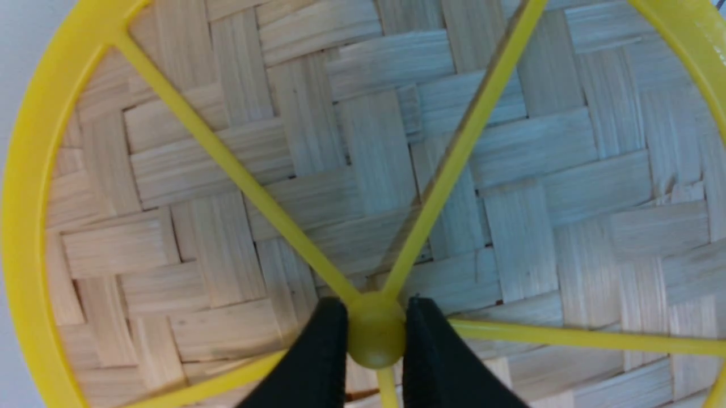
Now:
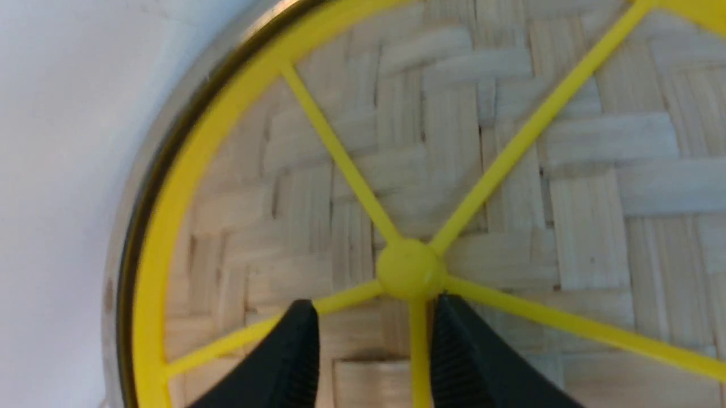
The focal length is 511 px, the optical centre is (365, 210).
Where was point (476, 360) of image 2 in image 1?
on the gripper
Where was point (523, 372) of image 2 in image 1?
on the gripper
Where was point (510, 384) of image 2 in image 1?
on the gripper
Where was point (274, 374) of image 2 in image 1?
on the gripper
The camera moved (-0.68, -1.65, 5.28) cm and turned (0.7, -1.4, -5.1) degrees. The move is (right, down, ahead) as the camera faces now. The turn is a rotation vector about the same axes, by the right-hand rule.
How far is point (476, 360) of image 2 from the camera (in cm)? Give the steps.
Match in image 1: it moves with the camera, so can't triangulate
Depth by eye ≈ 8.7 cm
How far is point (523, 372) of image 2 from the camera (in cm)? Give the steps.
Match in image 1: it moves with the camera, so can't triangulate
Depth by eye ≈ 8.4 cm
